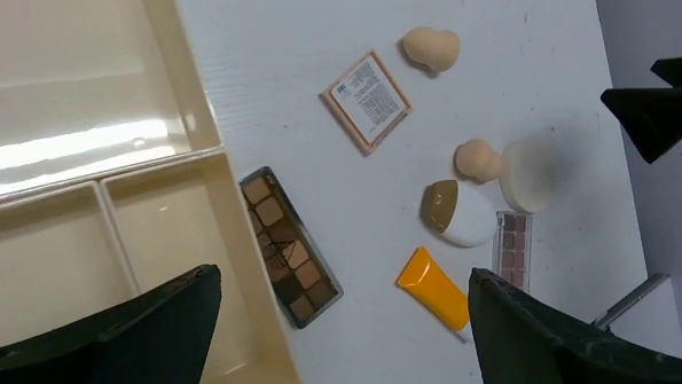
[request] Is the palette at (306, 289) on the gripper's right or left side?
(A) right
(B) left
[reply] (B)
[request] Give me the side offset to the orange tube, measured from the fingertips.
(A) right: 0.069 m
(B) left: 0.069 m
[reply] (A)
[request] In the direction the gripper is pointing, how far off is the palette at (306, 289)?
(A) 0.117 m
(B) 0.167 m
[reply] (A)
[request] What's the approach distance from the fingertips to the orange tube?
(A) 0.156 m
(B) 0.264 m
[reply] (A)
